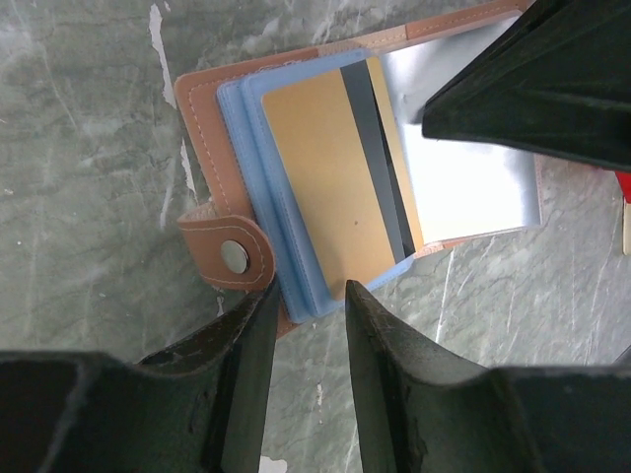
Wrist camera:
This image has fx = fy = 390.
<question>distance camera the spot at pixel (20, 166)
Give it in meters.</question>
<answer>0.107</answer>
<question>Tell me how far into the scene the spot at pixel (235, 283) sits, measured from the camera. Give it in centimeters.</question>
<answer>13.2</answer>
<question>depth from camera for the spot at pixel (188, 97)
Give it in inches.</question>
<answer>5.0</answer>
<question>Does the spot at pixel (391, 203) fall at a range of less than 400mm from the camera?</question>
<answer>Yes</answer>
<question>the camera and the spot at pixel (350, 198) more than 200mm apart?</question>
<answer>No</answer>
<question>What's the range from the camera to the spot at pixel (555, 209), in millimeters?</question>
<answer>280</answer>
